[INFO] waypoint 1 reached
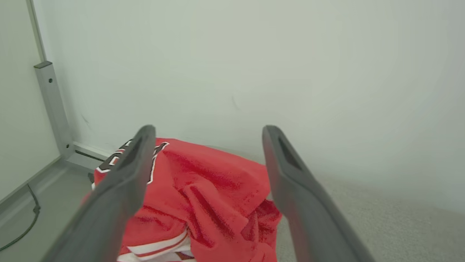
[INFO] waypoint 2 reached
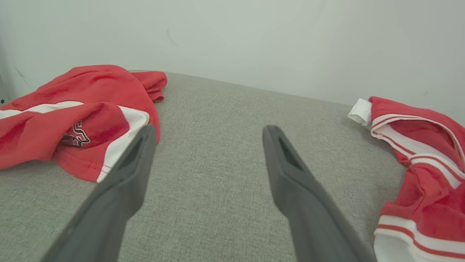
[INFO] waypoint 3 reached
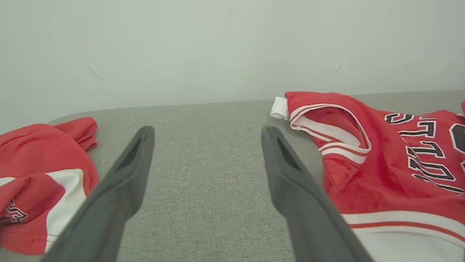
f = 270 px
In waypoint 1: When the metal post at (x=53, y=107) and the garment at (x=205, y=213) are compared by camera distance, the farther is the metal post.
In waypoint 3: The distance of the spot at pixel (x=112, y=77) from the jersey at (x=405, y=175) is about 22in.
